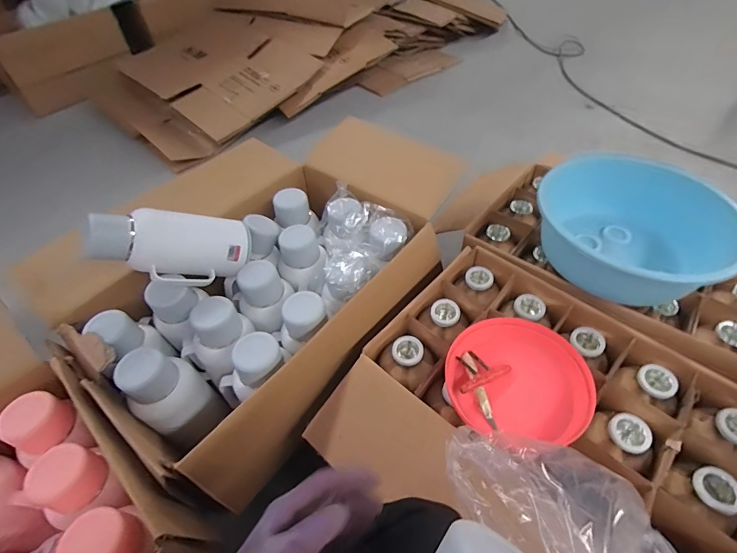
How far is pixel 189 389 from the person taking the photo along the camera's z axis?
29.16 inches

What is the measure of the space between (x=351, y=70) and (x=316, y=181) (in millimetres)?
870

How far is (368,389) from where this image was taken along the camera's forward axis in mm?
699

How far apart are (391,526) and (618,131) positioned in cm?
180.0

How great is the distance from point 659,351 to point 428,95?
1589 mm

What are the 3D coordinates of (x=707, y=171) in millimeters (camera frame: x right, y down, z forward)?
(1234, -383, 1428)

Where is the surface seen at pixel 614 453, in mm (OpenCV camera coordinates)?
(387, 279, 617)

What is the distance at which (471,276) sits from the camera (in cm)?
83.8

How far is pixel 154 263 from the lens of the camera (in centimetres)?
75.8

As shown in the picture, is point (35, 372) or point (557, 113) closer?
point (35, 372)

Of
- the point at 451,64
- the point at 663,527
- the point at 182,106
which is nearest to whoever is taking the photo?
the point at 663,527

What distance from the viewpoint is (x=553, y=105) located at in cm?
180.0

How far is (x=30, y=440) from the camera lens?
25.77 inches

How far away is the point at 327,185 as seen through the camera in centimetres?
109.0

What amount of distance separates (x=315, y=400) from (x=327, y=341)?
0.387ft

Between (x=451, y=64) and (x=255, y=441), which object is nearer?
(x=255, y=441)

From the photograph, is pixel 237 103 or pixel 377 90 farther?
pixel 377 90

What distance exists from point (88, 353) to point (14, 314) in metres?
0.228

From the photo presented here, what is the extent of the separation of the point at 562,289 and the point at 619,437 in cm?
30.6

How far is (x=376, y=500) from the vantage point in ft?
1.237

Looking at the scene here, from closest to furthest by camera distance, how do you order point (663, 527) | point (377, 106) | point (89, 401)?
1. point (663, 527)
2. point (89, 401)
3. point (377, 106)

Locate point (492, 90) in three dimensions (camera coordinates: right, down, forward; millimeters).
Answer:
(599, -895, 1891)

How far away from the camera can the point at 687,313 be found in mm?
773
